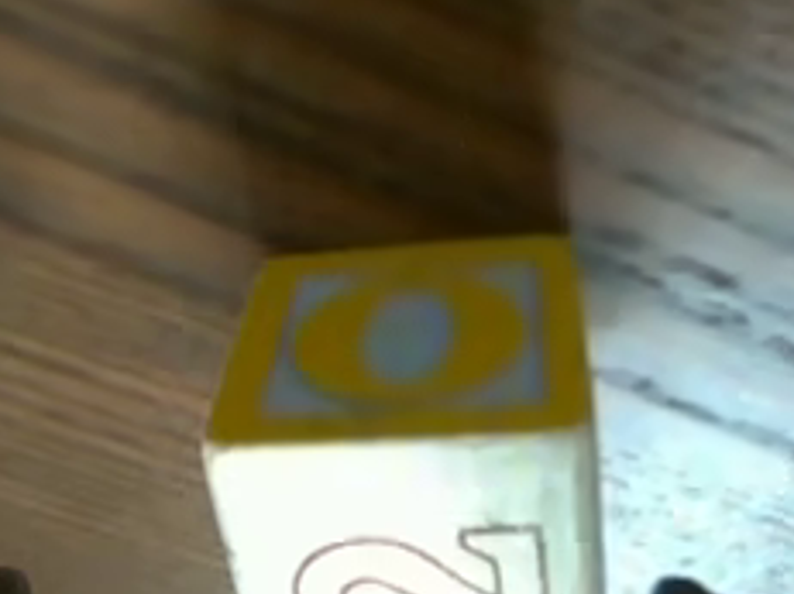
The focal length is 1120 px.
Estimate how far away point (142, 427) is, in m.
0.122
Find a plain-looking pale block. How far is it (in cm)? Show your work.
Location: (400, 434)
Edges: (213, 499), (597, 471)
Size in the image = √((597 - 213)² + (499 - 471)²) = 385 px
True size ≈ 2.9 cm
Depth = focal length · true size / size in the image = 1120 · 2.9 / 385 = 8.4 cm
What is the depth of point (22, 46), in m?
0.104
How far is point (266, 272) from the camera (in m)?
0.107
